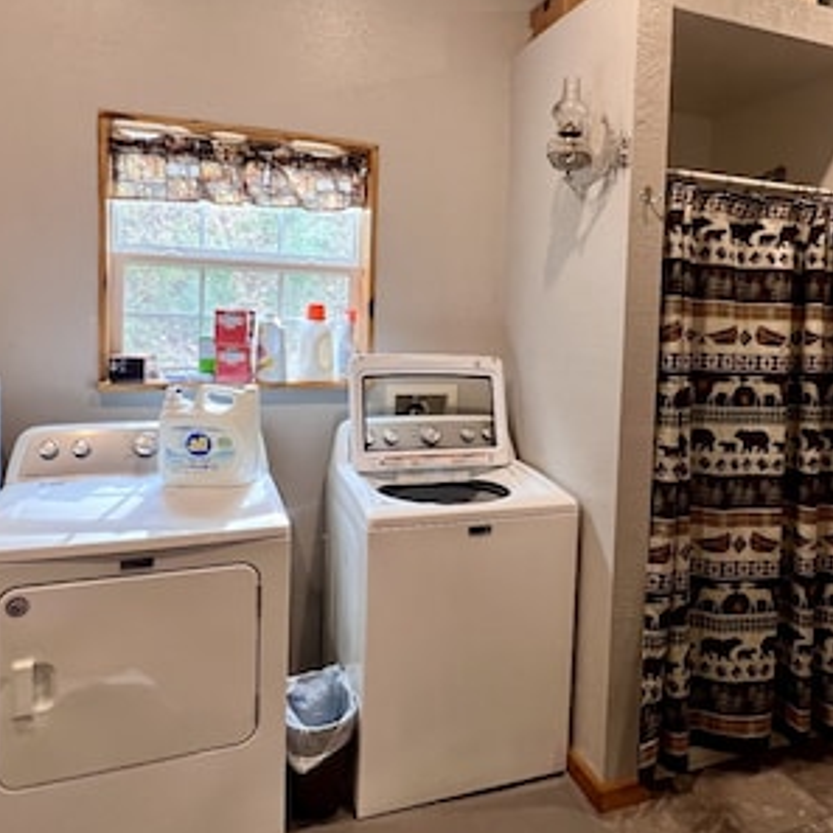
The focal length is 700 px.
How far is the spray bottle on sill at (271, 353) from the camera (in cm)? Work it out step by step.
Opposite edges: (271, 314), (271, 384)
Actual size ≈ 24.3 cm
Apparent size = 384 - 314 = 70 px
Distance from the camera = focal length · actual size / apparent size = 700 · 24.3 / 70 = 243.0 cm
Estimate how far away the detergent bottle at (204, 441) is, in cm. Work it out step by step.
Opposite edges: (157, 437), (263, 436)
Actual size ≈ 29.7 cm
Apparent size = √((263 - 157)² + (437 - 436)²) = 106 px
Distance from the camera = focal length · actual size / apparent size = 700 · 29.7 / 106 = 196.1 cm
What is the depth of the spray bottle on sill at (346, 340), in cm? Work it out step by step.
Opposite edges: (345, 307), (346, 381)
Actual size ≈ 26.5 cm
Apparent size = √((346 - 345)² + (381 - 307)²) = 74 px
Distance from the camera = focal length · actual size / apparent size = 700 · 26.5 / 74 = 250.7 cm
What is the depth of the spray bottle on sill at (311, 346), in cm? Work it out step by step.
Opposite edges: (311, 302), (310, 382)
Actual size ≈ 28.7 cm
Apparent size = √((311 - 310)² + (382 - 302)²) = 80 px
Distance from the camera = focal length · actual size / apparent size = 700 · 28.7 / 80 = 251.1 cm
